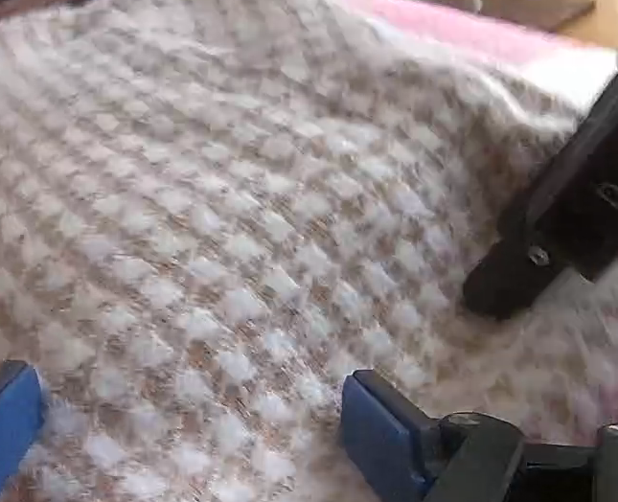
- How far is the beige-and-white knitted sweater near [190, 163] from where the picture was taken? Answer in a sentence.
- The beige-and-white knitted sweater near [190, 163] appears at a camera distance of 0.202 meters.
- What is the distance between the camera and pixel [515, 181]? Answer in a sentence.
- The distance from the camera to pixel [515, 181] is 0.205 meters.
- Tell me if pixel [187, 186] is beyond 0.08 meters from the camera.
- yep
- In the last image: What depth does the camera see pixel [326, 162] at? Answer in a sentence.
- The distance between the lens and pixel [326, 162] is 0.199 meters.
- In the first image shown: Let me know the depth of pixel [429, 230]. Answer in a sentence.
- The estimated depth of pixel [429, 230] from the camera is 0.192 meters.
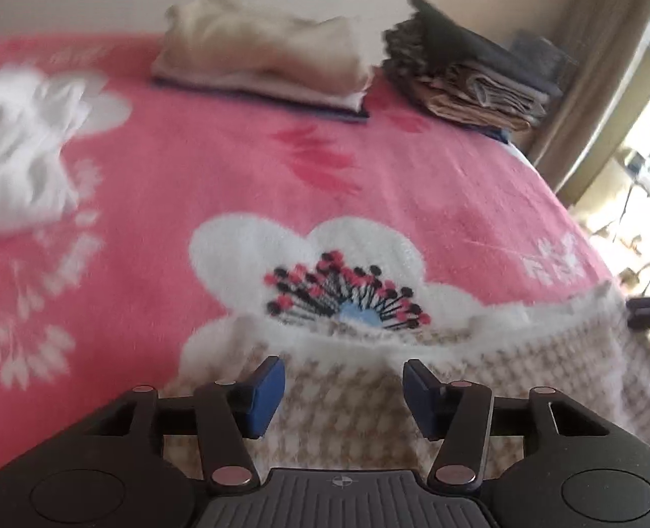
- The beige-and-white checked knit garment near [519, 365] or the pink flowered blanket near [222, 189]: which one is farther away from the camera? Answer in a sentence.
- Of the beige-and-white checked knit garment near [519, 365] and the pink flowered blanket near [222, 189], the one with the larger depth is the pink flowered blanket.
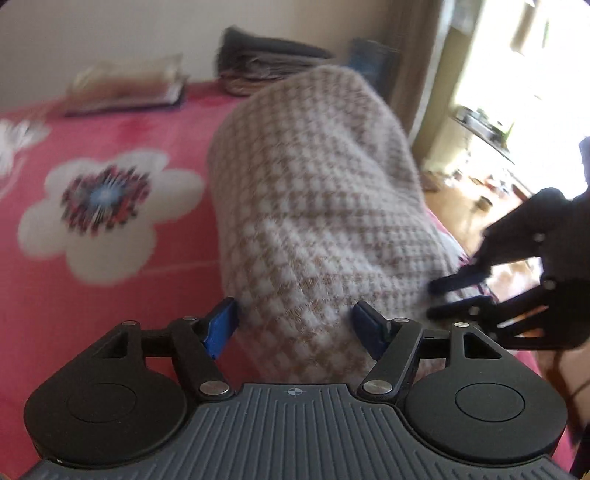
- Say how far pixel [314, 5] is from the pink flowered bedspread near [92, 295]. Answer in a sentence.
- From pixel [314, 5] to the pink flowered bedspread near [92, 295] it is 1.653 meters.
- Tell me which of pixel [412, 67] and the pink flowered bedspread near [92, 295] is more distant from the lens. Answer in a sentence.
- Of pixel [412, 67] and the pink flowered bedspread near [92, 295], the one with the larger depth is pixel [412, 67].
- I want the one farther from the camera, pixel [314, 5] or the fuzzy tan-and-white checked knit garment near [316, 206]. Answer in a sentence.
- Of pixel [314, 5] and the fuzzy tan-and-white checked knit garment near [316, 206], the one farther from the camera is pixel [314, 5].
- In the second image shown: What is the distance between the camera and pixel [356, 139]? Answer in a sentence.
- The range from the camera to pixel [356, 139] is 0.437 meters.
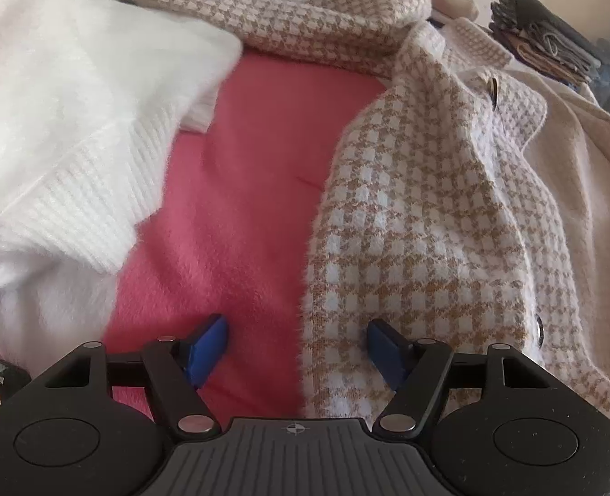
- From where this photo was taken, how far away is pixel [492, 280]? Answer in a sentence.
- Looking through the camera, pixel [492, 280] is about 0.138 meters away.
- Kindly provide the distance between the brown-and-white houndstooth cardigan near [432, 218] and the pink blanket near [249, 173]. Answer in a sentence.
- A string stretched from the brown-and-white houndstooth cardigan near [432, 218] to the pink blanket near [249, 173] would measure 0.106 meters.
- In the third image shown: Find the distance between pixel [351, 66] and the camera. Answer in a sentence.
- Pixel [351, 66] has a depth from the camera of 1.302 meters.
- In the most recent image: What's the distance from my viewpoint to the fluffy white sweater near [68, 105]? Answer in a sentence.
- The distance from the camera to the fluffy white sweater near [68, 105] comes out to 0.113 meters.
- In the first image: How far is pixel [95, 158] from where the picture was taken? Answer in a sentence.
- The z-distance from the camera to pixel [95, 158] is 0.205 meters.
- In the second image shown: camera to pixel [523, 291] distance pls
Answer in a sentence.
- Seen from the camera, pixel [523, 291] lies at a depth of 0.330 meters.
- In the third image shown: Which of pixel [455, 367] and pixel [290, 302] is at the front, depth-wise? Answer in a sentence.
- Weighing pixel [455, 367] against pixel [290, 302] for camera distance, the nearer is pixel [455, 367].
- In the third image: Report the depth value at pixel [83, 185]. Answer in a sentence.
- From the look of it, pixel [83, 185] is 0.266 meters from the camera.
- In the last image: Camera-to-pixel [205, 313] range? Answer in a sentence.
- In camera coordinates, pixel [205, 313] has a depth of 0.148 meters.
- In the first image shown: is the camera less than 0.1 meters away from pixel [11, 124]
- nope
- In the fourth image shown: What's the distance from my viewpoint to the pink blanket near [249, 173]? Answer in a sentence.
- The photo places the pink blanket near [249, 173] at a depth of 0.196 meters.
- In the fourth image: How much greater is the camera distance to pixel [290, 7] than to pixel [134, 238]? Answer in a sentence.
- The range offset of pixel [290, 7] beyond pixel [134, 238] is 0.103 meters.
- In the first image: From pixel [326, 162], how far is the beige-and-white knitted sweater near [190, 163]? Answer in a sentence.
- Between pixel [326, 162] and the beige-and-white knitted sweater near [190, 163], the distance is 0.039 meters.
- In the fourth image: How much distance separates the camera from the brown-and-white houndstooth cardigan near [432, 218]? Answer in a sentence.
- From where the picture was taken, the brown-and-white houndstooth cardigan near [432, 218] is about 0.164 meters away.
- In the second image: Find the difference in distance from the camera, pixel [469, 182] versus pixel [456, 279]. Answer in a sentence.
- Pixel [469, 182] is more remote from the camera than pixel [456, 279] by 0.134 meters.
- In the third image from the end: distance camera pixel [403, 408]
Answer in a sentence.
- Pixel [403, 408] sits 0.171 meters from the camera.
